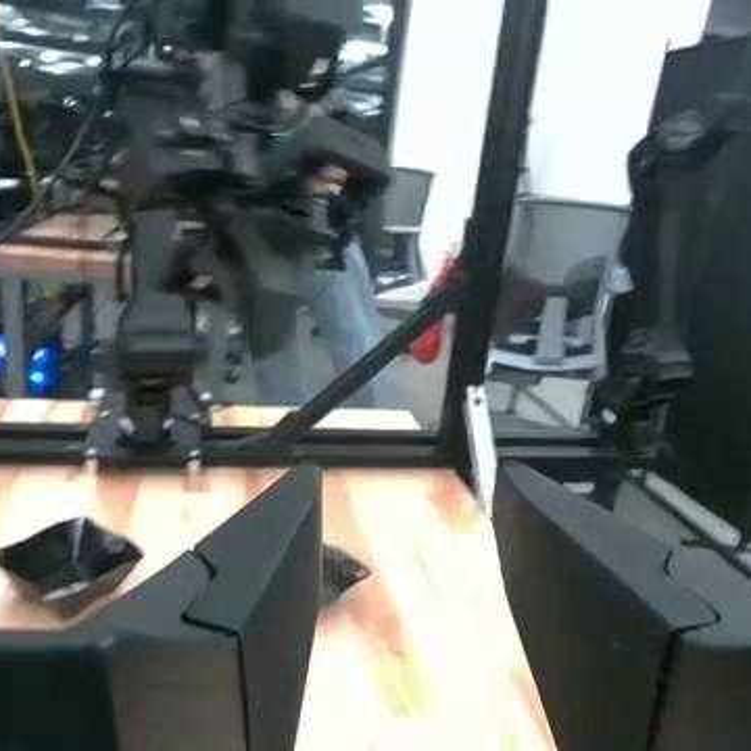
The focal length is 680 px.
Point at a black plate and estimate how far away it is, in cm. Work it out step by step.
Pixel: (65, 566)
Edges: (19, 592), (112, 532)
Apparent span = sqrt((112 - 19)^2 + (592 - 532)^2) = 111 px
True span ≈ 8.2 cm
Distance from the camera = focal length * true span / apparent span = 680 * 8.2 / 111 = 50.2 cm
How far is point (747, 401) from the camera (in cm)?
221.2
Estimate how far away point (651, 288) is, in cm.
81.2
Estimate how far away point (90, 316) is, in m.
2.908
